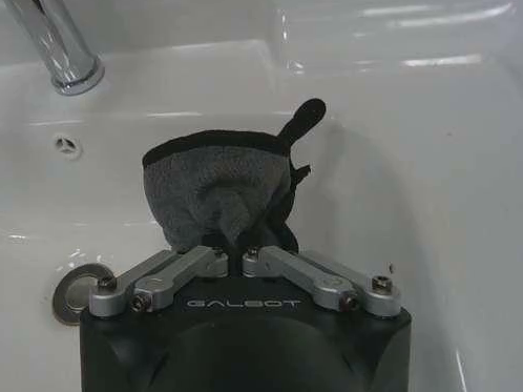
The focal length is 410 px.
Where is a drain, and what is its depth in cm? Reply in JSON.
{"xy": [65, 144], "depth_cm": 36.5}
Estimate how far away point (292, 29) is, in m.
0.341
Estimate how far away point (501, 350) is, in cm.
17.1
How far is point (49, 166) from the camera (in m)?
0.383
